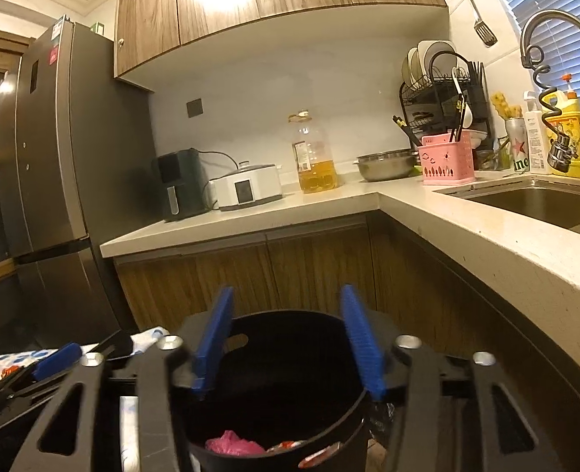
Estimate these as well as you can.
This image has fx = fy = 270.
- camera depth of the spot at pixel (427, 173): 26 inches
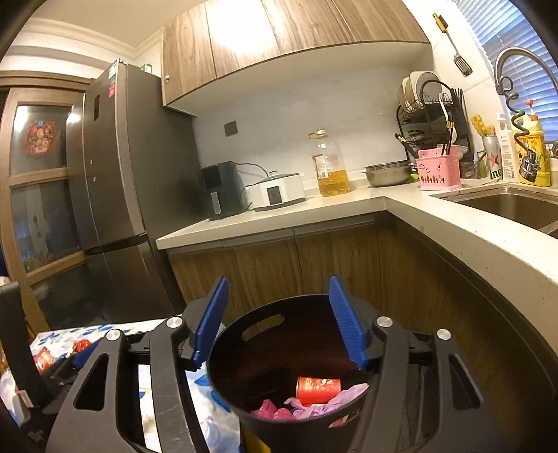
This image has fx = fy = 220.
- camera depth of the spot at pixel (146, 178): 35 inches
